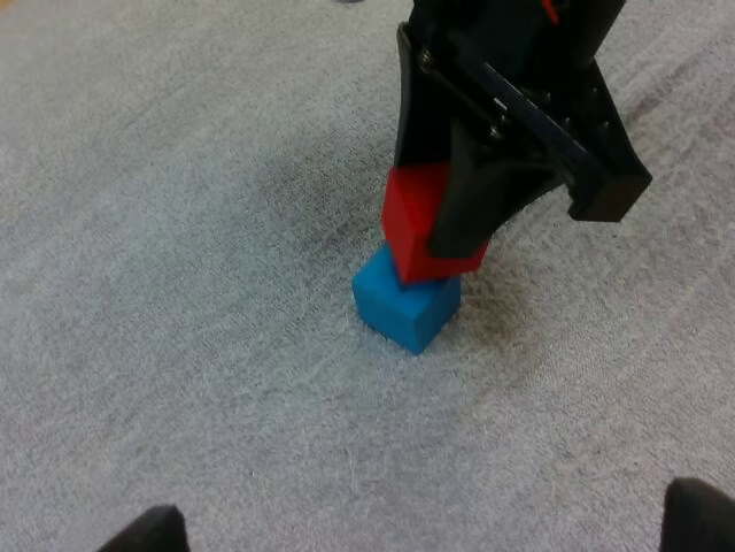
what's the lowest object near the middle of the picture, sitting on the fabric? It's a blue cube.
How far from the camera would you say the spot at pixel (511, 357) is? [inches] 14.5
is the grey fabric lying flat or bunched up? It's lying mostly flat.
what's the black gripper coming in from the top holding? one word Cube
